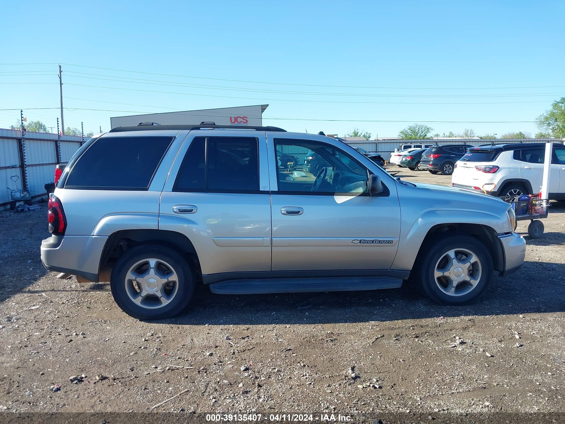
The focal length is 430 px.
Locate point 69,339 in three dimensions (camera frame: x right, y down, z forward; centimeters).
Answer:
(-200, 120, 409)

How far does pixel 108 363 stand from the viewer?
11.9 feet

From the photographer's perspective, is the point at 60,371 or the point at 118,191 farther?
the point at 118,191

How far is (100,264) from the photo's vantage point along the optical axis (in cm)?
438

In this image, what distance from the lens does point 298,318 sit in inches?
179

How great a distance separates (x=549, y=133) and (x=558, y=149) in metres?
56.2

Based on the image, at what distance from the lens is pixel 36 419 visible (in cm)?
287

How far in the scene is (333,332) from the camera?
420 centimetres

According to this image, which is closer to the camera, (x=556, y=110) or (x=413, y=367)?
(x=413, y=367)

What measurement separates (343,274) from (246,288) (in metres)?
1.07

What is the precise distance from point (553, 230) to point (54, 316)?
911 cm

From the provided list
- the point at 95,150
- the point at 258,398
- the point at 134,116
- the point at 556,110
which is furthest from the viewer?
the point at 556,110

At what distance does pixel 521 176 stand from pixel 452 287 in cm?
696

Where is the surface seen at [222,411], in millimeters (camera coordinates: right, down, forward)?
(-405, 1354, 2957)

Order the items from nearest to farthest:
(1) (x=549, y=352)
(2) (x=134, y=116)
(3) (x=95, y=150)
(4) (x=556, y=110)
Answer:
1. (1) (x=549, y=352)
2. (3) (x=95, y=150)
3. (2) (x=134, y=116)
4. (4) (x=556, y=110)

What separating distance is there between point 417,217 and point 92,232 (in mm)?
3325

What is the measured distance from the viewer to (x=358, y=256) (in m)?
4.60

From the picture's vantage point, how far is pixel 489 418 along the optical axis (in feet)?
9.43

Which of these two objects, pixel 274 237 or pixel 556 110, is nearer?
pixel 274 237

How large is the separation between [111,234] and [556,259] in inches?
252

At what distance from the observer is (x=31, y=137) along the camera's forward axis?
47.3 ft

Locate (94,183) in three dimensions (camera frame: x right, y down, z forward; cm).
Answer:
(-191, -29, 443)

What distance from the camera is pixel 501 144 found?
1087cm
